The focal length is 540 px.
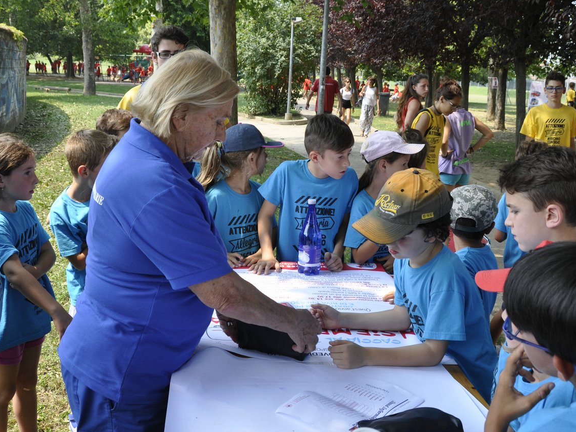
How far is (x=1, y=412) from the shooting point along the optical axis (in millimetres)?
2829

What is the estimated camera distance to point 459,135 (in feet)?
22.0

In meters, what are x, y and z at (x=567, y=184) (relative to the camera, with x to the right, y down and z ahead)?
(1.14, -0.13, 2.17)

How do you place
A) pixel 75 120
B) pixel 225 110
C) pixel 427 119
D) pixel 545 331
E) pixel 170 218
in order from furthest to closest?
1. pixel 75 120
2. pixel 427 119
3. pixel 225 110
4. pixel 170 218
5. pixel 545 331

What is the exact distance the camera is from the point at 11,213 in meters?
2.80

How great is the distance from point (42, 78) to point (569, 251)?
150 feet

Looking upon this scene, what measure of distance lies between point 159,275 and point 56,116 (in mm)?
17137

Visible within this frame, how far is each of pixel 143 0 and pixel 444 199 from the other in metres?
7.82

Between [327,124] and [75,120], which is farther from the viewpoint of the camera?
[75,120]

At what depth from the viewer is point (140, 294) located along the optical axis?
5.81 ft

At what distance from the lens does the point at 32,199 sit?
24.2 feet

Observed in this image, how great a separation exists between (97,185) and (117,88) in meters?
37.1

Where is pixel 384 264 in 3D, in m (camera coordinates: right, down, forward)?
(0.61, 0.31, 3.42)

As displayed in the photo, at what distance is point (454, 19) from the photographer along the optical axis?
46.0ft

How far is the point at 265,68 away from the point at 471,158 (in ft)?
32.6

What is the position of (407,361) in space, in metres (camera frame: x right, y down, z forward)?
(0.45, 0.55, 2.06)

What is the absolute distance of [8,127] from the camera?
13.4 meters

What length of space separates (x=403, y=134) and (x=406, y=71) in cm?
2528

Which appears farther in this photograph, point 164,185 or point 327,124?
point 327,124

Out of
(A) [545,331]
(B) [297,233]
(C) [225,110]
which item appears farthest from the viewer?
(B) [297,233]

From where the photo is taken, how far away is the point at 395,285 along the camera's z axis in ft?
8.27

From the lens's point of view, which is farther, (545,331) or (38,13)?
(38,13)

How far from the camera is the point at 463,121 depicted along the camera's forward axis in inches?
268
